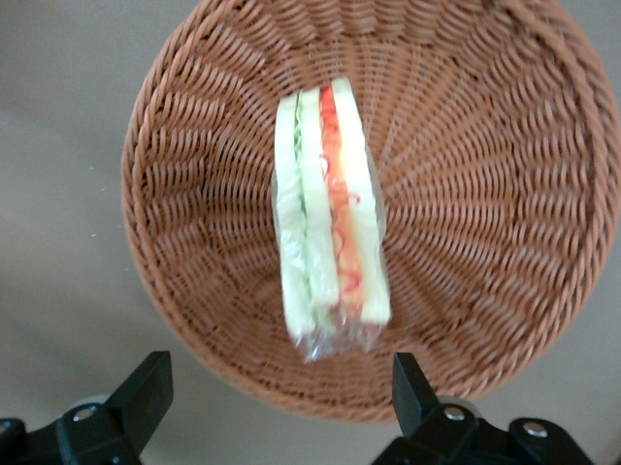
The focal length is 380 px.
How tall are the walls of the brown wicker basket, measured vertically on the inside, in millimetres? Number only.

45

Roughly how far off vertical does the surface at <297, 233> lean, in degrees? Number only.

47

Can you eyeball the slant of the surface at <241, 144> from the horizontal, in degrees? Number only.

13

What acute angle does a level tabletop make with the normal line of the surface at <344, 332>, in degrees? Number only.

77

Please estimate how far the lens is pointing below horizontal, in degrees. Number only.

75

